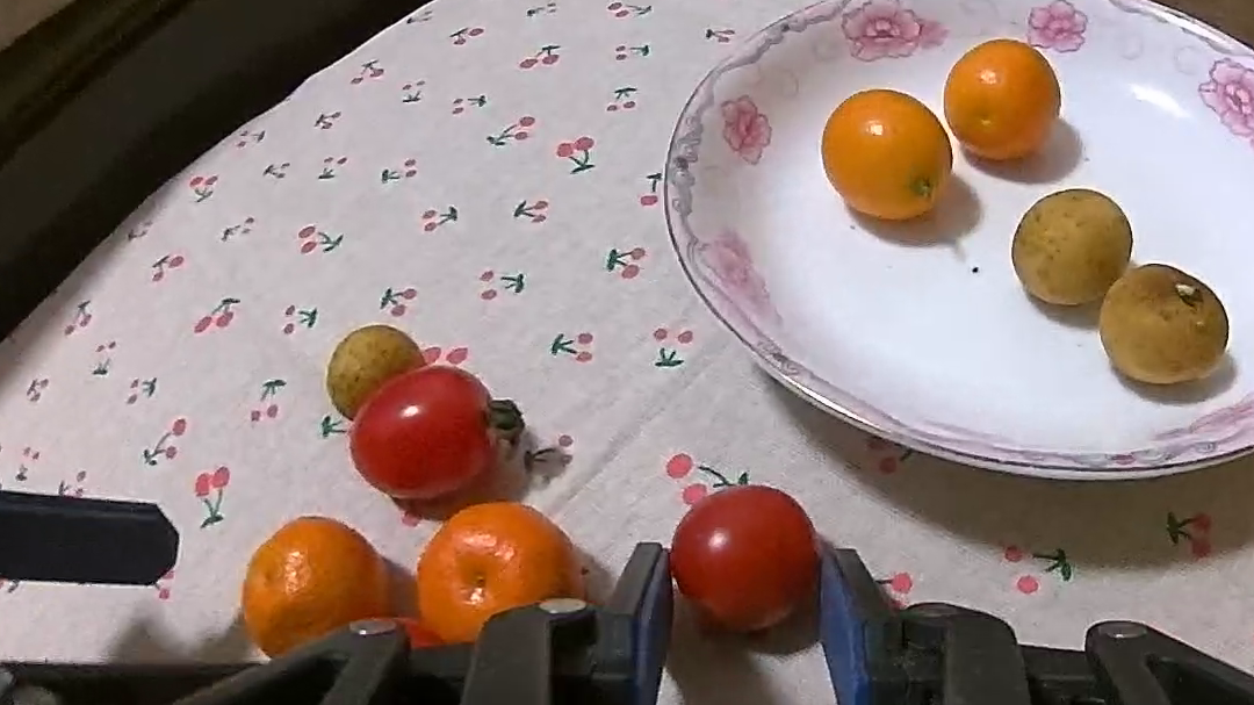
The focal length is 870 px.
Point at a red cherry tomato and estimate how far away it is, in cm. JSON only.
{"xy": [742, 553], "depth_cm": 14.2}
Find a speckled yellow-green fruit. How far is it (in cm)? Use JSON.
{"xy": [374, 353], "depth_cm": 19.8}
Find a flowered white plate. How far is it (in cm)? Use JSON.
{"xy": [909, 328], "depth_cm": 20.4}
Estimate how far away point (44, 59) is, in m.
0.251
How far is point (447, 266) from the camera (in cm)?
24.4
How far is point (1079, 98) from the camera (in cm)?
24.8
